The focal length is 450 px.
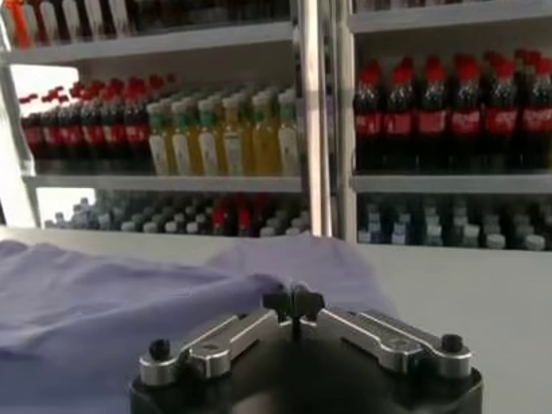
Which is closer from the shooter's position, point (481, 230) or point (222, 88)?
point (481, 230)

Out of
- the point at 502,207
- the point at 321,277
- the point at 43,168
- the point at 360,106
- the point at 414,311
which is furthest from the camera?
the point at 43,168

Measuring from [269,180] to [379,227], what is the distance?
1.008 feet

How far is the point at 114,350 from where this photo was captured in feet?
1.23

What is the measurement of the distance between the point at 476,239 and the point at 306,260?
654 mm

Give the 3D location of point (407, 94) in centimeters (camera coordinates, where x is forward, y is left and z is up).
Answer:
(98.6, -29.3, 25.0)

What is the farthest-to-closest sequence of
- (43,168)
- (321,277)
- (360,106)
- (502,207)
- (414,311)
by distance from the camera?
(43,168)
(502,207)
(360,106)
(321,277)
(414,311)

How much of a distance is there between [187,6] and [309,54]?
0.41 meters

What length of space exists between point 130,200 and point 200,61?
1.646ft

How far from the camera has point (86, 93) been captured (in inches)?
49.32

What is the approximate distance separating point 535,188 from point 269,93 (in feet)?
2.15

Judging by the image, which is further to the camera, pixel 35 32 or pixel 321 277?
pixel 35 32

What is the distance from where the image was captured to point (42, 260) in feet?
1.87

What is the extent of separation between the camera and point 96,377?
35.9 centimetres

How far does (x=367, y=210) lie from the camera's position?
122.0 centimetres

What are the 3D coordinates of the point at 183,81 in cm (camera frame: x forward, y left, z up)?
(144.2, 30.0, 40.7)

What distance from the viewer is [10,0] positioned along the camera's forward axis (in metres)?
1.22

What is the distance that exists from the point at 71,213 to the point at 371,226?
0.98 metres

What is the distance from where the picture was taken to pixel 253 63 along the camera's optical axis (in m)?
1.38

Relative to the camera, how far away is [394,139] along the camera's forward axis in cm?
101.5

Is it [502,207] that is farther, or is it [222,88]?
[222,88]

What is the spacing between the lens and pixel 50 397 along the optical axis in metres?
0.35

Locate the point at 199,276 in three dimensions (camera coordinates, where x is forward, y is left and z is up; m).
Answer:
(0.474, 0.081, -0.073)
